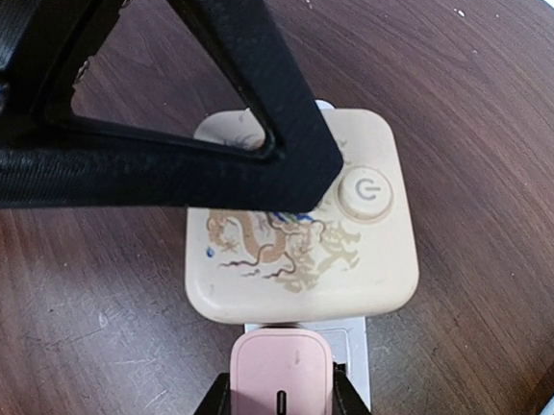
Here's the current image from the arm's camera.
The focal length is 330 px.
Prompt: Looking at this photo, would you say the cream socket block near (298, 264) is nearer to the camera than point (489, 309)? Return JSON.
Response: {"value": true}

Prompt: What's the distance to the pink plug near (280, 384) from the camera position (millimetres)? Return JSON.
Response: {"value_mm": 78}

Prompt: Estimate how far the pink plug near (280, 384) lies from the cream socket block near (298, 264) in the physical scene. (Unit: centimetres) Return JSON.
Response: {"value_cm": 3.6}

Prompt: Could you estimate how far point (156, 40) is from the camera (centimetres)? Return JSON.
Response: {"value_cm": 23.1}

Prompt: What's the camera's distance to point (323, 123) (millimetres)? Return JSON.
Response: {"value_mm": 62}

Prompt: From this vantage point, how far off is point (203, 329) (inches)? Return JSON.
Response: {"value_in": 6.0}

